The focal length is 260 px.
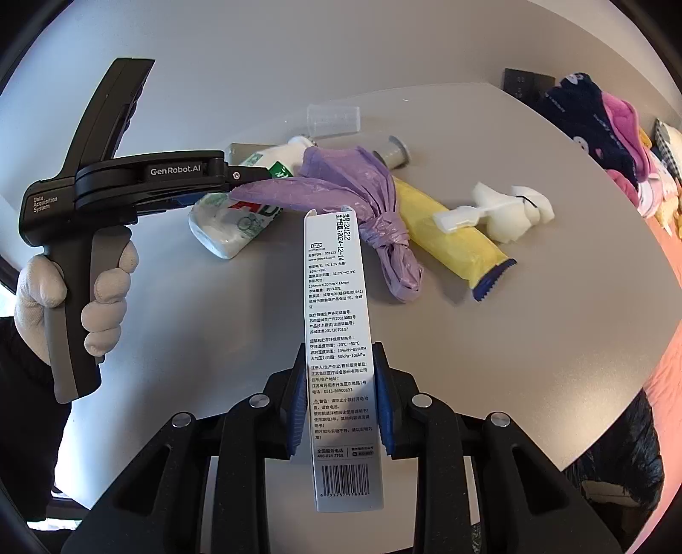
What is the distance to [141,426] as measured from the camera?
14.9 centimetres

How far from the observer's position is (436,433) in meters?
0.06

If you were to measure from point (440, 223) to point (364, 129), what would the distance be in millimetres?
186

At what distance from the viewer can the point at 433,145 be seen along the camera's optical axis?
0.23 m

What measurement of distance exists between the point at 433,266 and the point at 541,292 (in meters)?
0.08

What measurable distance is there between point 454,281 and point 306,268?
0.10m

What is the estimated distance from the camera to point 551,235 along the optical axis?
0.16 meters

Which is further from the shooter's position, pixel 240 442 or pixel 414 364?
pixel 414 364

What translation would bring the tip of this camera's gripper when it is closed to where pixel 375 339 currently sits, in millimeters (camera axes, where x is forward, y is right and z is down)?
(26, 19, -5)

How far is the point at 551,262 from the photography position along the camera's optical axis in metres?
0.15

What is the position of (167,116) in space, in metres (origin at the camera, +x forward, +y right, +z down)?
(0.259, -0.257, -0.250)

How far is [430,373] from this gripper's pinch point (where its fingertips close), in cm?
5.3

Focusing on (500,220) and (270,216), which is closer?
(500,220)

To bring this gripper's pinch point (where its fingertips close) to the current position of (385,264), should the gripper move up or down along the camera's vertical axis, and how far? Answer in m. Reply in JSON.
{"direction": "up", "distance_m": 0.049}

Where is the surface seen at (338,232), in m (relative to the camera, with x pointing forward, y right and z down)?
(0.124, -0.002, -0.026)

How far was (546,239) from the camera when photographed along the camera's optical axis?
0.530 ft

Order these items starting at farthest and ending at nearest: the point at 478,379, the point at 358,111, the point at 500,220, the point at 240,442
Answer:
1. the point at 358,111
2. the point at 500,220
3. the point at 478,379
4. the point at 240,442

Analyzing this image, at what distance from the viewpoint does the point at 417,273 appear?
0.15m

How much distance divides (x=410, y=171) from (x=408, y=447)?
220mm

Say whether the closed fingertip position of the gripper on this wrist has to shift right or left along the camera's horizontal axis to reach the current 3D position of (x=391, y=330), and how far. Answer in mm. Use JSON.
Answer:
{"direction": "right", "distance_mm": 29}

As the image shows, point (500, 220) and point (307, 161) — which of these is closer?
point (500, 220)

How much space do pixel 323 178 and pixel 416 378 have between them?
0.473 feet

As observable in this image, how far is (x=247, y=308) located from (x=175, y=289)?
3.45 inches

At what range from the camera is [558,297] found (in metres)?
0.14

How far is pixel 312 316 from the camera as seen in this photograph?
11.0 centimetres

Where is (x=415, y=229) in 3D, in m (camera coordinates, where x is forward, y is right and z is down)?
(0.164, 0.048, -0.038)

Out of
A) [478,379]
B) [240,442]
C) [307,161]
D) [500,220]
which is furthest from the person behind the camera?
[307,161]
